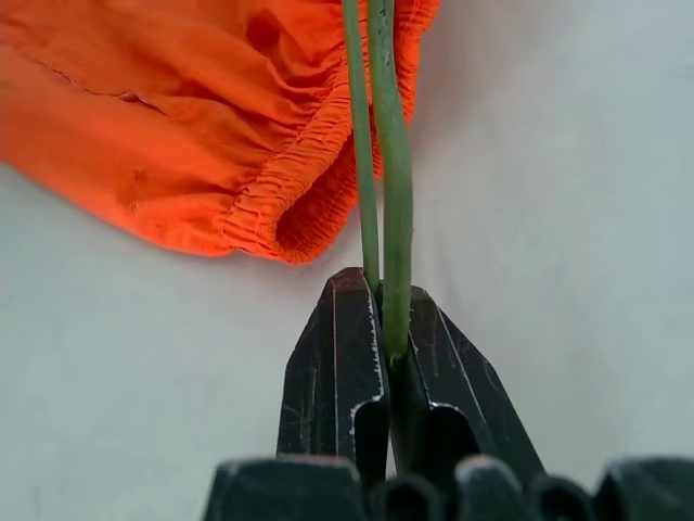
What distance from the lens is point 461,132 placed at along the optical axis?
0.177 meters

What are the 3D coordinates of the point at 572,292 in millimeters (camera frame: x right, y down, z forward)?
(78, 11, 145)

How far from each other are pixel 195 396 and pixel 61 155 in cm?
10.8

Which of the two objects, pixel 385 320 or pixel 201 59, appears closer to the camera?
pixel 385 320

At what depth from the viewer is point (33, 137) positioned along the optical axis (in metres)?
0.171

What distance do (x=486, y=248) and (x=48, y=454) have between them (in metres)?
0.158

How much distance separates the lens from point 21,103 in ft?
0.577

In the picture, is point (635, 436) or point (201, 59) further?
point (201, 59)

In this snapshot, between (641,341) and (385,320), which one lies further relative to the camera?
(641,341)

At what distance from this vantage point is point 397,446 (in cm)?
6.7

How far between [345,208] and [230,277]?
0.153 feet

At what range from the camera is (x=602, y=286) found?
145mm

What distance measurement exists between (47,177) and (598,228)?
210mm

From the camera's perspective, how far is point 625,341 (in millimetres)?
136

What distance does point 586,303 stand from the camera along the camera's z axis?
0.143 meters

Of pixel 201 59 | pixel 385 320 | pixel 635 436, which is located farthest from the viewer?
pixel 201 59

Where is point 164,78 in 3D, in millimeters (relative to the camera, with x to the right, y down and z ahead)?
(-73, -74, 176)

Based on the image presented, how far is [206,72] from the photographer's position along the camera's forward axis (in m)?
0.167

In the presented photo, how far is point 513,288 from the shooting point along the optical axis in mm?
146

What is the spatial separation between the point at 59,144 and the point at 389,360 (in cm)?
16.4

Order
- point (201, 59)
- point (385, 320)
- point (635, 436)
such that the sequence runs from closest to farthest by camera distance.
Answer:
point (385, 320) → point (635, 436) → point (201, 59)

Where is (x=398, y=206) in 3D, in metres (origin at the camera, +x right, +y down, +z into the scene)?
(0.009, -0.008, 0.067)
